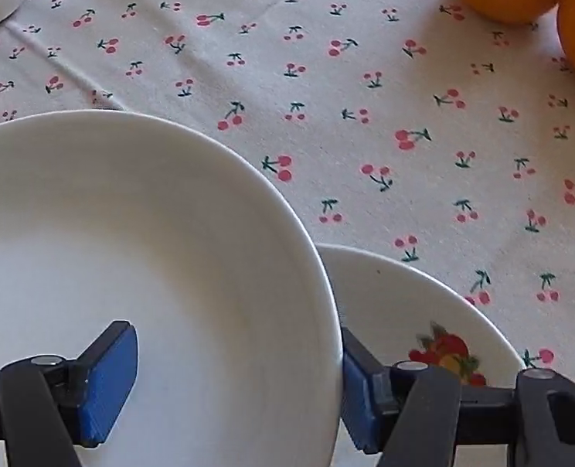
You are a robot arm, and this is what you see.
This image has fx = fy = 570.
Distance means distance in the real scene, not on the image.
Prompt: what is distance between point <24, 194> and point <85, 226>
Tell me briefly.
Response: About 0.025 metres apart.

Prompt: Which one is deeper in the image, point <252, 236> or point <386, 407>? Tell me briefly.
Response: Point <252, 236>.

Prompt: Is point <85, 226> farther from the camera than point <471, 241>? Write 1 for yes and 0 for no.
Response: 0

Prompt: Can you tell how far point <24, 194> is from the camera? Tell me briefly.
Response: 0.177 metres or so.

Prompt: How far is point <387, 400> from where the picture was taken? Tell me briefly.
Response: Around 0.100 metres.

